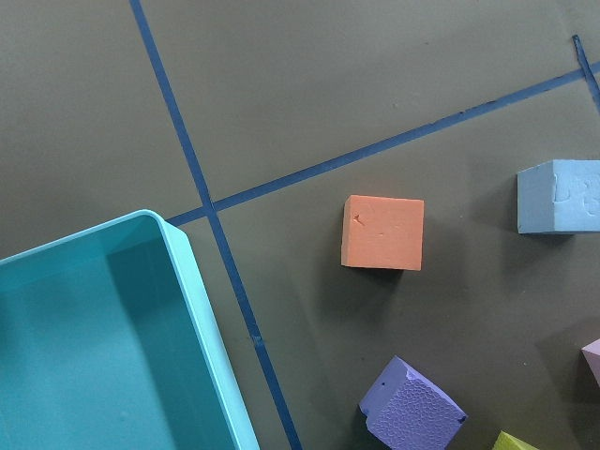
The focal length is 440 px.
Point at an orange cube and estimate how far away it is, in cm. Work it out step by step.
Location: (382, 236)
Opposite edges: (380, 267), (385, 198)
Size in pixels = sqrt((385 - 380)^2 + (267 - 198)^2) = 69 px
Actual size ≈ 5.8 cm
Distance from the camera = focal length * actual size / size in pixels = 440 * 5.8 / 69 = 37.0 cm
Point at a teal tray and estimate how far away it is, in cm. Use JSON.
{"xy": [115, 363], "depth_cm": 41.2}
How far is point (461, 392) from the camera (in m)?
0.417
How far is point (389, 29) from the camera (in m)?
0.435
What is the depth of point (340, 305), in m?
0.420
